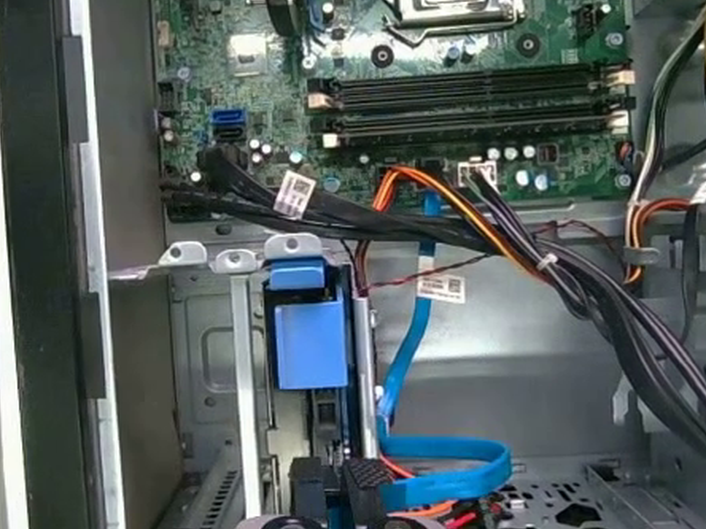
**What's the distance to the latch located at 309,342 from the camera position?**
19.4 cm.

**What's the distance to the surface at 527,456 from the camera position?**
35.9 cm.

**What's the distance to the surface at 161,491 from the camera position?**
29.0 cm.

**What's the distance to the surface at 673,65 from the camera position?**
32.6 cm.

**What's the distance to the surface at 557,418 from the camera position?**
35.8 cm.

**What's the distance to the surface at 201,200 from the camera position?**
28.3 cm.

